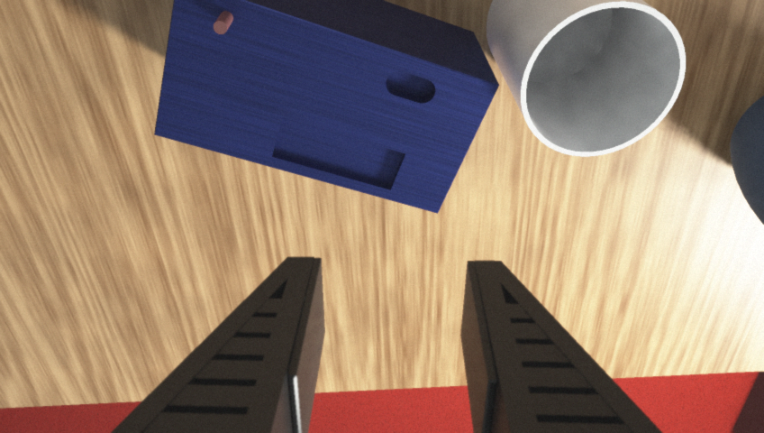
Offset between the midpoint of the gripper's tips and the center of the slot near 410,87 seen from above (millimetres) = 26
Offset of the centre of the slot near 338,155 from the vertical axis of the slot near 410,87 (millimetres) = 42
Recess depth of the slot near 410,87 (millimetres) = 6
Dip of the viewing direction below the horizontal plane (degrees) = 55
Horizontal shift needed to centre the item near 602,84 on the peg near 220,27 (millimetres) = 141
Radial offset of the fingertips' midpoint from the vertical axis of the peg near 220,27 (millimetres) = 55
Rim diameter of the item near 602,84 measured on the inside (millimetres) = 57
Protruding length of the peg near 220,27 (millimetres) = 12
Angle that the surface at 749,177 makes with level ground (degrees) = 84
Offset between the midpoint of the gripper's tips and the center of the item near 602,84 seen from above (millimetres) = 86
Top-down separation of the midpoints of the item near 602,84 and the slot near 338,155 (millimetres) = 107
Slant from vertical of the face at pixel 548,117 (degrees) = 0
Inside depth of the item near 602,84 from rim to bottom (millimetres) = 72
